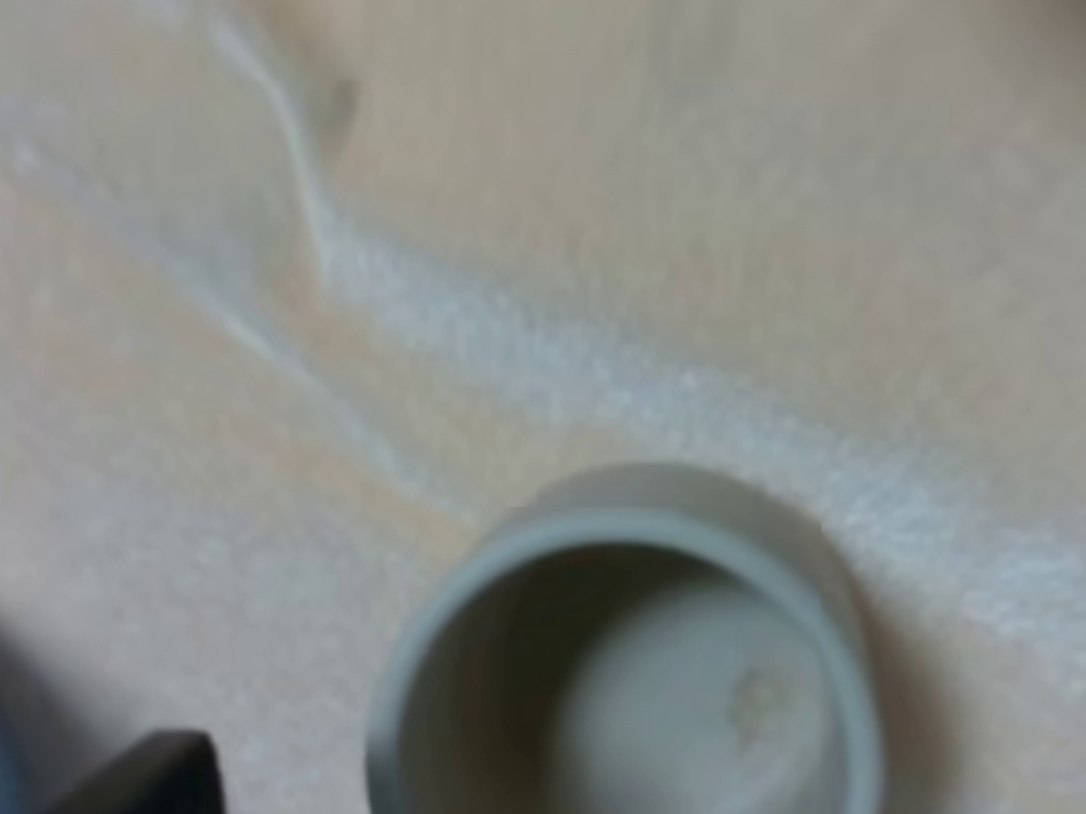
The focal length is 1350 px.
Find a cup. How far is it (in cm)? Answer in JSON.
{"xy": [626, 772], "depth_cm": 18.0}
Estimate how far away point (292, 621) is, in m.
0.180
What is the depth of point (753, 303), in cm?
16.9
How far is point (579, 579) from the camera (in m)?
0.176
